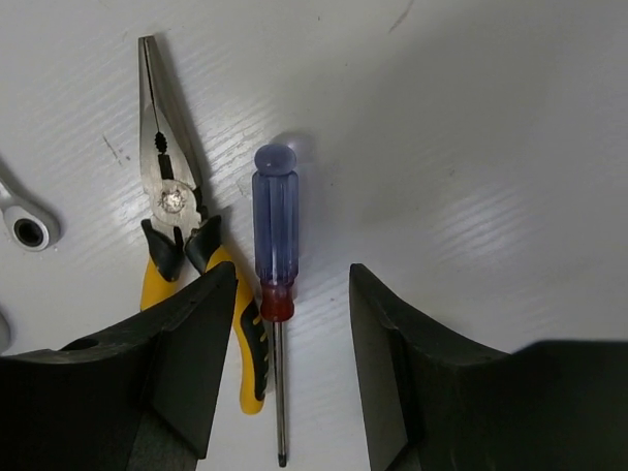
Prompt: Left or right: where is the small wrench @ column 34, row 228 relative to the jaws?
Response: left

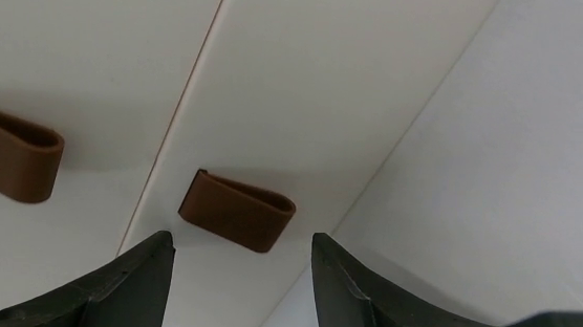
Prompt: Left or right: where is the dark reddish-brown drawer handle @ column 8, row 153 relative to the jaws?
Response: left

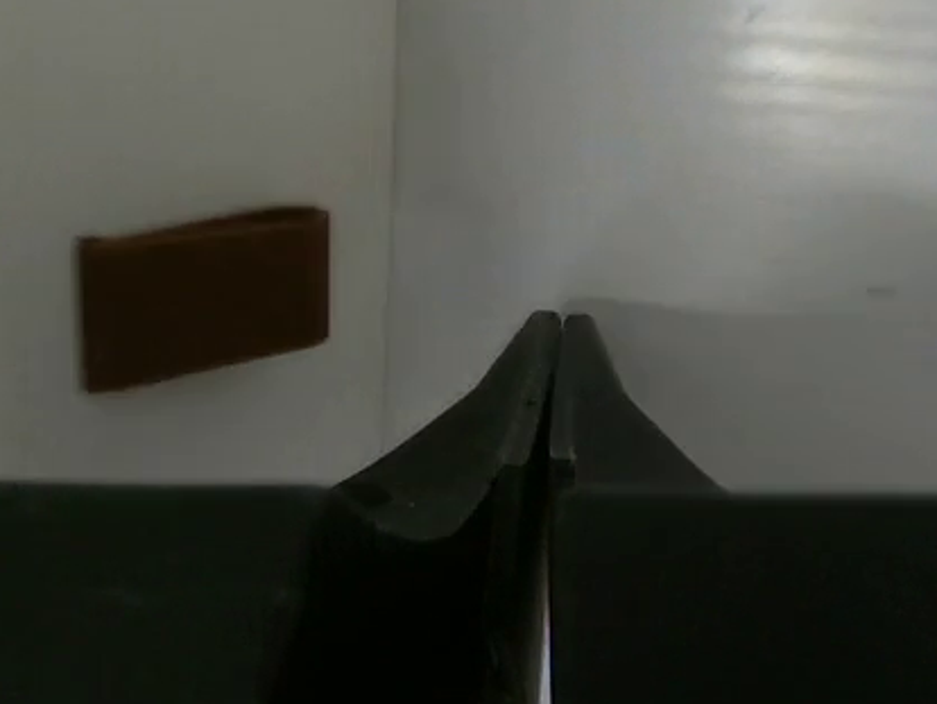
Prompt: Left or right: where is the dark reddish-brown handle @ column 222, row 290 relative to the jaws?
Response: left

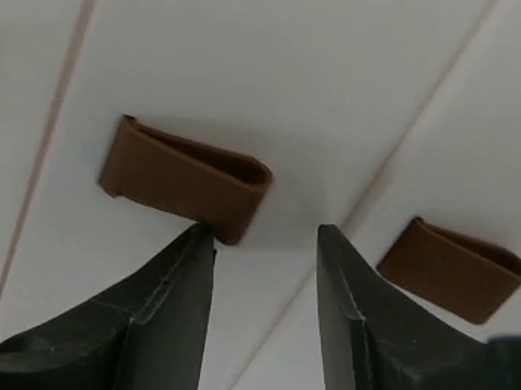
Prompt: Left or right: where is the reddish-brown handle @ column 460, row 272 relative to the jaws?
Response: right

